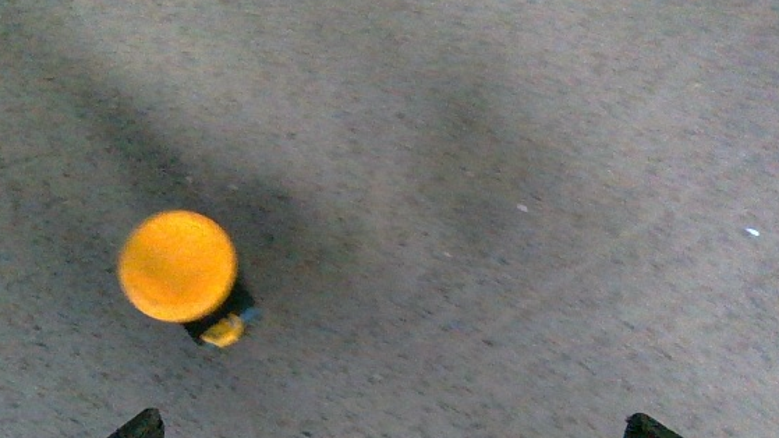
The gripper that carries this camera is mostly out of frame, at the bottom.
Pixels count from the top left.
[request] Say how far the tool tip is from the orange-yellow dome-capped push button @ (179, 255).
[reply] 10.6 centimetres
